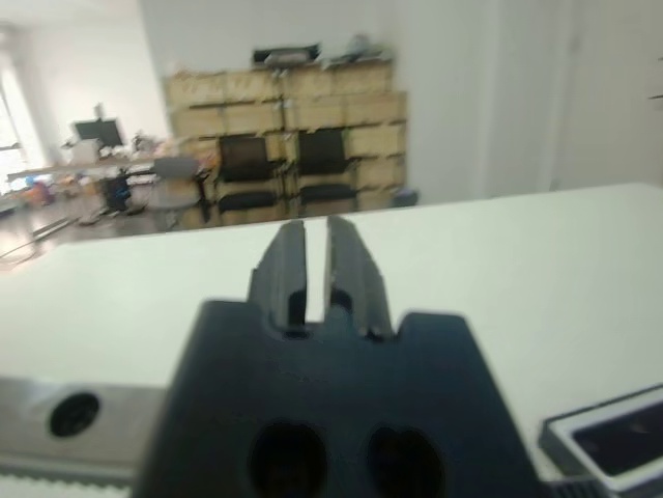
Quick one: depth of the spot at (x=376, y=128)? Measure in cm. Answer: 257
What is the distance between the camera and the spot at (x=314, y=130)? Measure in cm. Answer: 258
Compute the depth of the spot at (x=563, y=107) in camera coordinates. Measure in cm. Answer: 229
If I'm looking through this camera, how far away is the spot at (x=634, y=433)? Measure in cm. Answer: 16
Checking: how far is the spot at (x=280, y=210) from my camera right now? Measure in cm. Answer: 259
